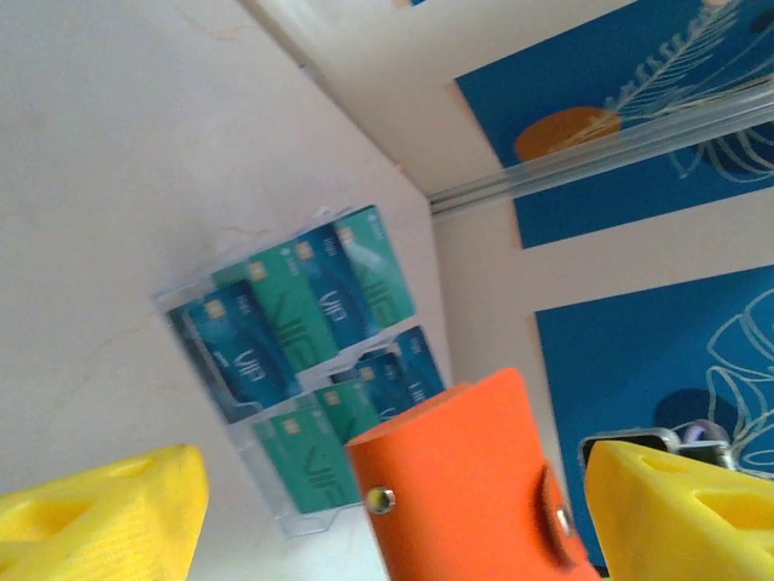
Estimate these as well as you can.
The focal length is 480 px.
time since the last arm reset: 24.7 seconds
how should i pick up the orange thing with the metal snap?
grip it gently by its sides
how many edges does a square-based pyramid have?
a square-based pyramid has eight edges.
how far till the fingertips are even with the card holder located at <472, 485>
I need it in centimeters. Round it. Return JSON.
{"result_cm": 3}
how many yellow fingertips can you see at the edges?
two
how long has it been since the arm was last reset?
it's been 24.7 seconds since the last arm reset.
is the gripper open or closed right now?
it's open
